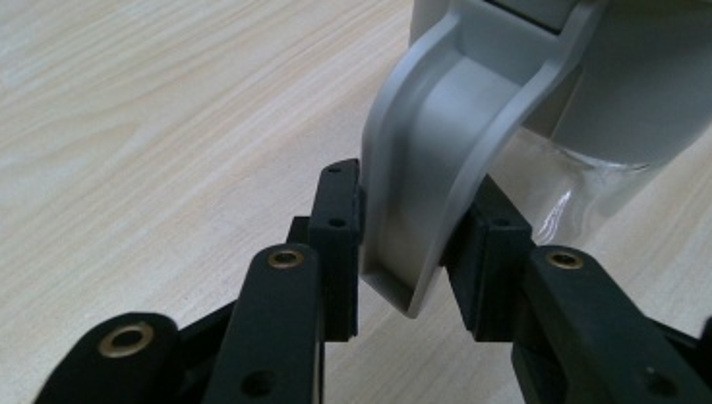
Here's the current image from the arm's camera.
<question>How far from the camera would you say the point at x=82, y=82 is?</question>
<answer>about 8 inches</answer>
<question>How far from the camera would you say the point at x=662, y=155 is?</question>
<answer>about 3 inches</answer>
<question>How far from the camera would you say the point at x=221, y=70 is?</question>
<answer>about 8 inches</answer>
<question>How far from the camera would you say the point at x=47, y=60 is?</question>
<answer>about 8 inches</answer>
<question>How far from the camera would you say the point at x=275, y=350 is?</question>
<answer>about 2 inches</answer>
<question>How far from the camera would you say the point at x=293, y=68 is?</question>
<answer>about 8 inches</answer>
